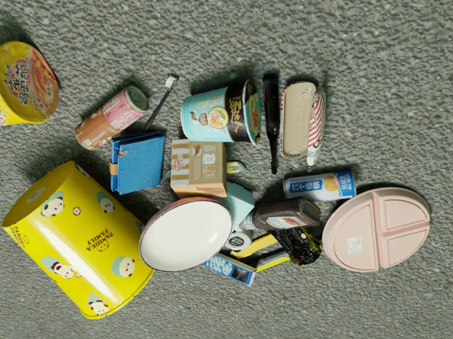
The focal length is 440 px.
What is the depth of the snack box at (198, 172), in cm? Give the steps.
Edges: (186, 138), (186, 197)
Actual span ≈ 11.0 cm
Apparent span = 197 - 138 = 59 px
Depth = focal length * actual span / apparent span = 440 * 11.0 / 59 = 82.0 cm
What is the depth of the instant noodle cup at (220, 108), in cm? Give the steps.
Edges: (180, 113), (260, 113)
Actual span ≈ 13.8 cm
Apparent span = 260 - 180 = 80 px
Depth = focal length * actual span / apparent span = 440 * 13.8 / 80 = 75.9 cm
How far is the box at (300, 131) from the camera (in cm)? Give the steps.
Edges: (311, 82), (308, 170)
Actual span ≈ 15.5 cm
Apparent span = sqrt((311 - 308)^2 + (170 - 82)^2) = 88 px
Depth = focal length * actual span / apparent span = 440 * 15.5 / 88 = 77.5 cm
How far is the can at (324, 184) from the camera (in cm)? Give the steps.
Edges: (284, 192), (354, 183)
Actual span ≈ 14.0 cm
Apparent span = sqrt((354 - 284)^2 + (192 - 183)^2) = 71 px
Depth = focal length * actual span / apparent span = 440 * 14.0 / 71 = 86.8 cm
